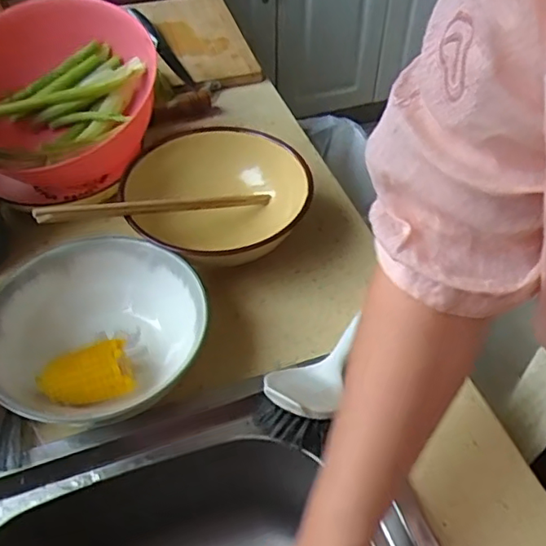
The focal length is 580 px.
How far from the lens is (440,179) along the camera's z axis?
0.293 meters

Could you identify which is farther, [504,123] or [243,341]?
[243,341]

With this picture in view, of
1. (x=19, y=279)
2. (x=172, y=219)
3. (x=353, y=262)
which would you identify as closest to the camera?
(x=19, y=279)

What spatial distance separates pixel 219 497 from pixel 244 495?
0.023 meters

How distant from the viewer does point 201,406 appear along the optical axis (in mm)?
476

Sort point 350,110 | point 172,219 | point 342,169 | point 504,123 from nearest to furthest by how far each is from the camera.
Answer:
point 504,123 < point 172,219 < point 342,169 < point 350,110

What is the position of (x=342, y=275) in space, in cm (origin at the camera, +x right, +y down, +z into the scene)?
(6.9, 0.2, 58.1)

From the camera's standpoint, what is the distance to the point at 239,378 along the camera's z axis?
0.496 m

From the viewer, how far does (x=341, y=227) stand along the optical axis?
2.054 ft

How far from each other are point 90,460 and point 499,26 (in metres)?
0.400

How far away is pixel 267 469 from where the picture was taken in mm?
561

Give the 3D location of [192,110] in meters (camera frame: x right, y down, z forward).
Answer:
(-0.097, -0.196, 0.705)

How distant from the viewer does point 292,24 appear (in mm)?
1725

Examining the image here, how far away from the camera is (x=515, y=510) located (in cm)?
43.6

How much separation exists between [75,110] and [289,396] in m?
0.382

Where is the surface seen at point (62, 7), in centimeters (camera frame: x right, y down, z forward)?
(-19.9, -25.1, 55.1)

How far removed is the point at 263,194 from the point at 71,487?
0.318 metres

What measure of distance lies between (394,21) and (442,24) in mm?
1720

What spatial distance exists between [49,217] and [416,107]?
0.305 metres

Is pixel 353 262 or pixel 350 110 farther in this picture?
pixel 350 110

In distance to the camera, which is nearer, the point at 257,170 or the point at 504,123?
the point at 504,123

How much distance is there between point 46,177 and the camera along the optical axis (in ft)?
1.917

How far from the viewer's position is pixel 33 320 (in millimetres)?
477
